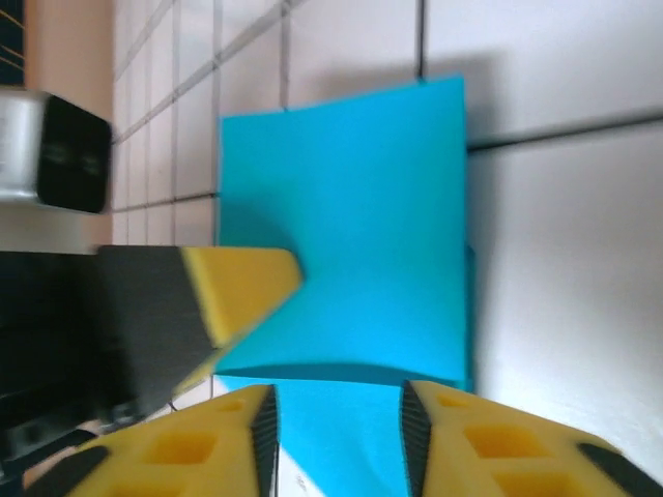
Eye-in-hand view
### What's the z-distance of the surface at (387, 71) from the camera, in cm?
I'd say 16.9 centimeters.

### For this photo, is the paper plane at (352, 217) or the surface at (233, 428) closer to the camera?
The surface at (233, 428) is in front.

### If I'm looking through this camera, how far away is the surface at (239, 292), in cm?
The depth is 13.8 centimeters.

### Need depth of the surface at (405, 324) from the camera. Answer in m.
About 0.137 meters.

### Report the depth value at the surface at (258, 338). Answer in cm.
Approximately 15.9 centimeters.

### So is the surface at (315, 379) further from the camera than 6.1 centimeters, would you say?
yes

